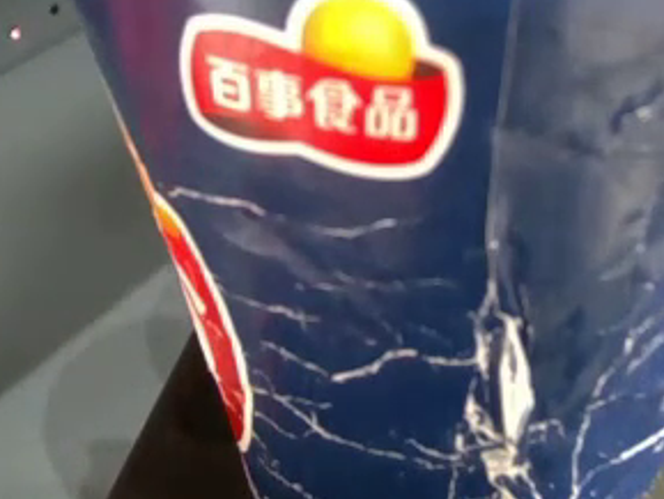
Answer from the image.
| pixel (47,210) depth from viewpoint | 13.5 inches |
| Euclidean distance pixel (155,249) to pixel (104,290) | 1.1 inches |
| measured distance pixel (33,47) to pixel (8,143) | 2.3 inches |
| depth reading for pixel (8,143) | 14.5 inches |
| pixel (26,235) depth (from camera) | 13.2 inches |
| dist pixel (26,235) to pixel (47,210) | 0.6 inches |
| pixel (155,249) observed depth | 13.1 inches |
